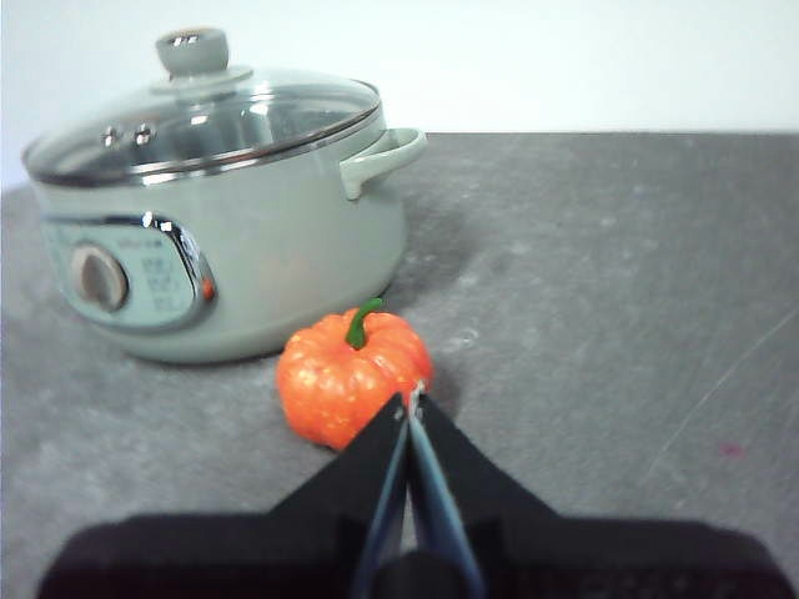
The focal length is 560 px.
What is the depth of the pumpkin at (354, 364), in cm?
29.3
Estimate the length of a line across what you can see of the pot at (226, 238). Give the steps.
Physical span: about 25.2 cm
Opposite edges: (83, 316), (370, 85)
Apparent span = sqrt((370 - 83)^2 + (316 - 85)^2) = 368 px
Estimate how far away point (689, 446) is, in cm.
27.6
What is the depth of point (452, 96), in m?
0.793
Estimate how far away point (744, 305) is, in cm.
36.7
